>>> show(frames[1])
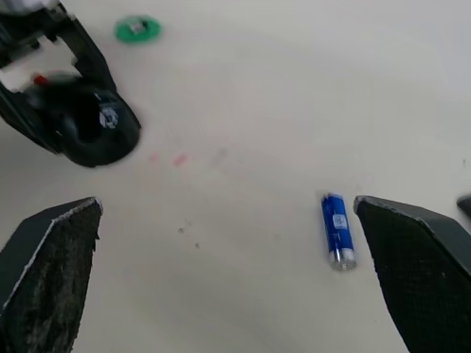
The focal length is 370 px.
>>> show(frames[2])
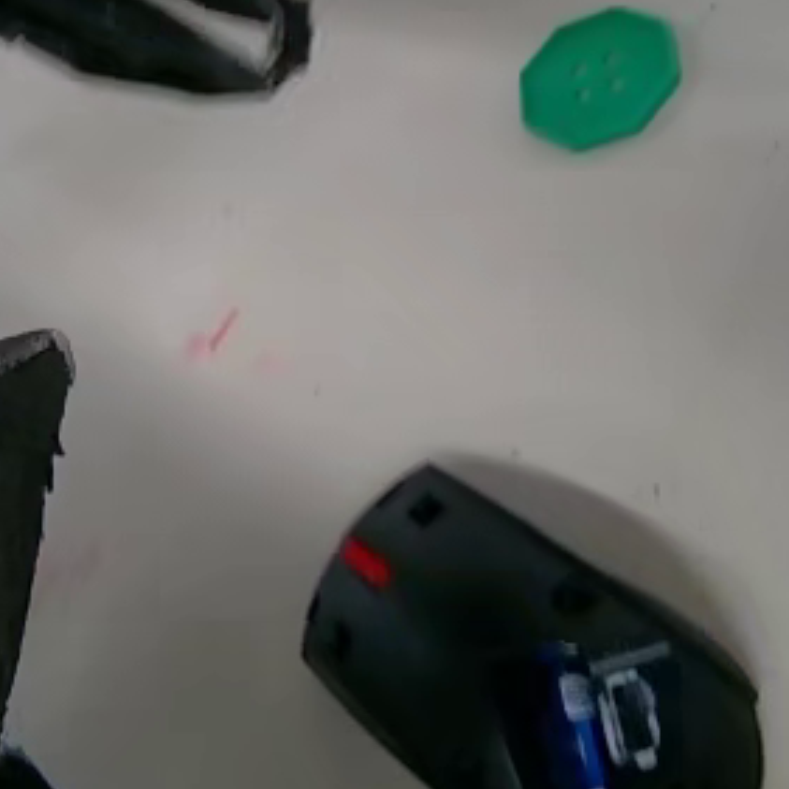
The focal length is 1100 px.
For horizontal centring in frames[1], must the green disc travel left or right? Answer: right
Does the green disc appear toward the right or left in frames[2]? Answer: right
